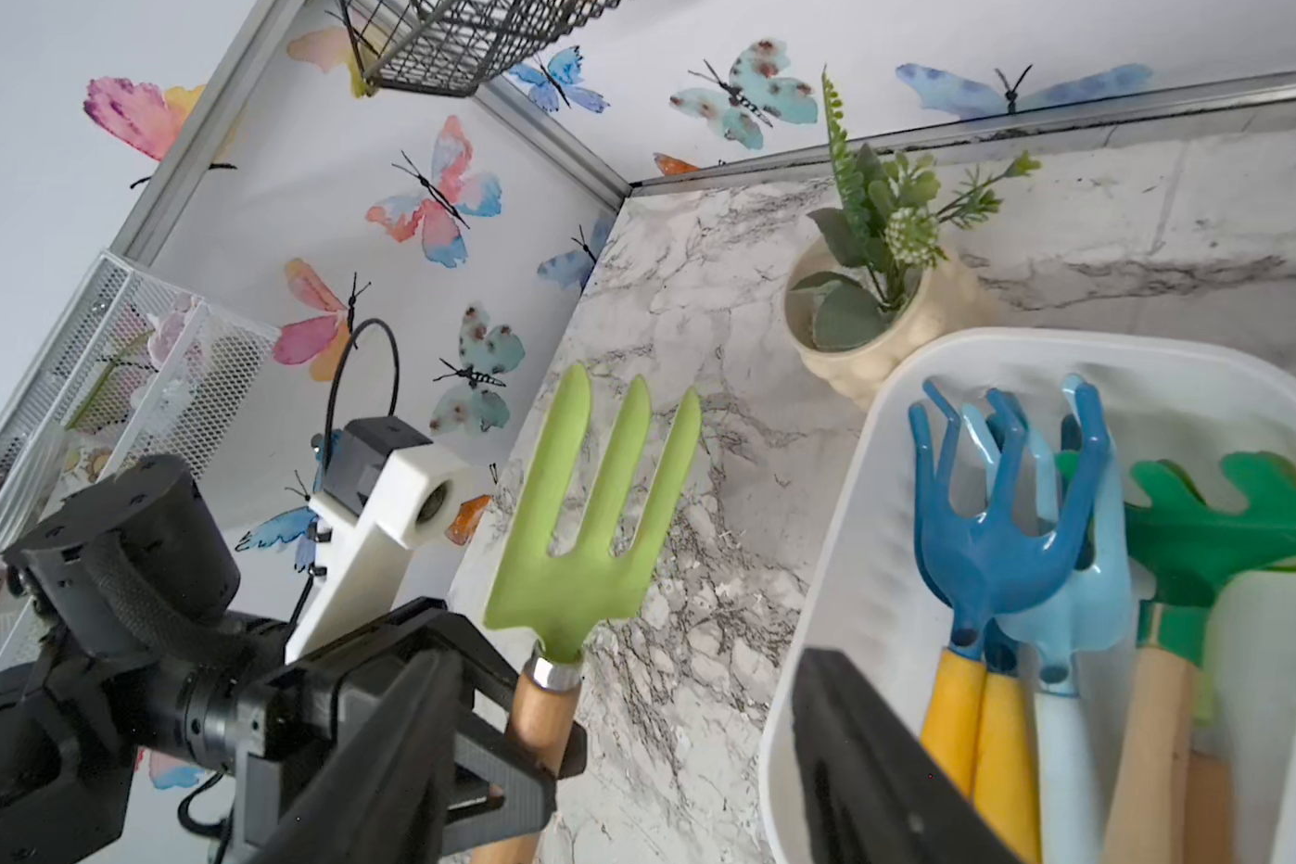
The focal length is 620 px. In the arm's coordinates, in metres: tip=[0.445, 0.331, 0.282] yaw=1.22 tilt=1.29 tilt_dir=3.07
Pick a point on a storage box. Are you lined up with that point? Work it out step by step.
Storage box: pixel (844, 555)
Spot straight below the gripper: (1087, 827)
Error right in the picture ~ -0.053 m
Error up in the picture ~ 0.101 m
Picture right, in the arm's axes = (cos(yaw), sin(yaw)) = (cos(1.22), sin(1.22)) = (0.344, 0.939)
Picture up, in the arm's axes = (-sin(yaw), cos(yaw)) = (-0.939, 0.344)
Move = error right * picture right + error up * picture up = -0.053 * (0.344, 0.939) + 0.101 * (-0.939, 0.344) = (-0.113, -0.015) m
New position = tip + move = (0.445, 0.331) + (-0.113, -0.015) = (0.332, 0.316) m
Length of the move = sqrt((-0.113)**2 + (-0.015)**2) = 0.114 m
Lined up (within 0.02 m)? 0.114 >= 0.02, so no
